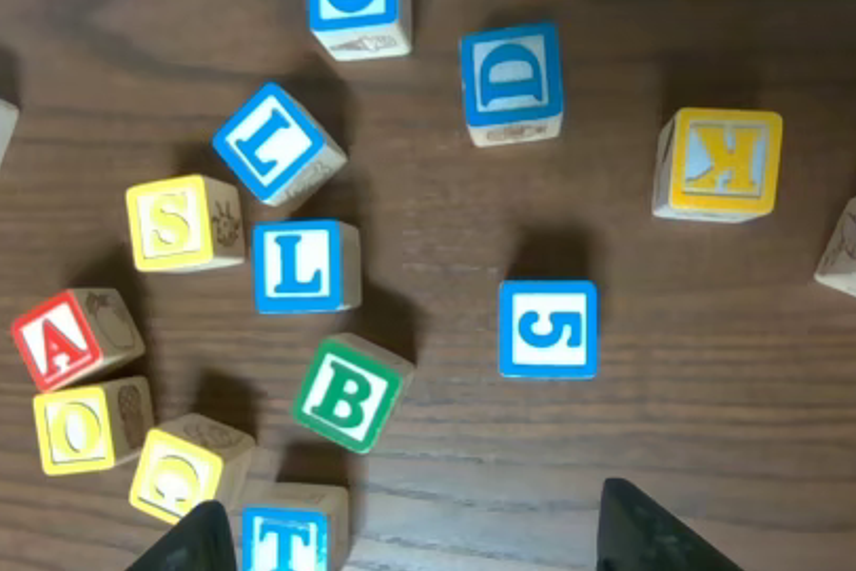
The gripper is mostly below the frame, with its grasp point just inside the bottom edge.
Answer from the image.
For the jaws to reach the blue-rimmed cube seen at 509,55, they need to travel 1.4 inches right, 2.1 inches up and 6.1 inches forward.
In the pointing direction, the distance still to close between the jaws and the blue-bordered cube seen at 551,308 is 4.8 inches.
